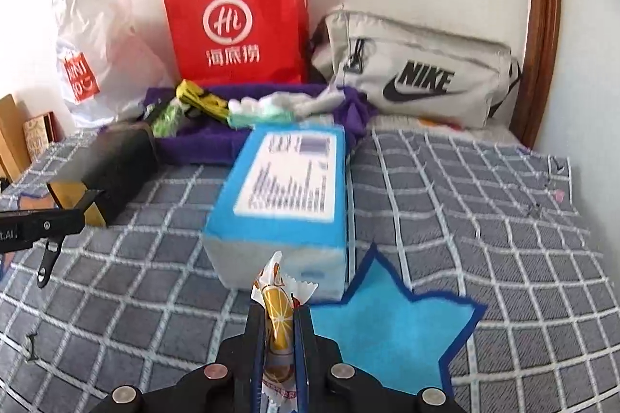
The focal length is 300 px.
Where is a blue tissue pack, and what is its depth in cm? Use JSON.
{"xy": [282, 196], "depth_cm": 19.4}
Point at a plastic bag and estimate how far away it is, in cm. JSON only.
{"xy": [105, 66], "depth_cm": 37.7}
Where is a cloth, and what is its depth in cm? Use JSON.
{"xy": [207, 142], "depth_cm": 31.4}
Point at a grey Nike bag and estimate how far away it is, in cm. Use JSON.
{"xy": [410, 70], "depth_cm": 36.8}
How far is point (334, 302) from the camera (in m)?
0.197
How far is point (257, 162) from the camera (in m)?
0.227
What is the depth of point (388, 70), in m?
0.379
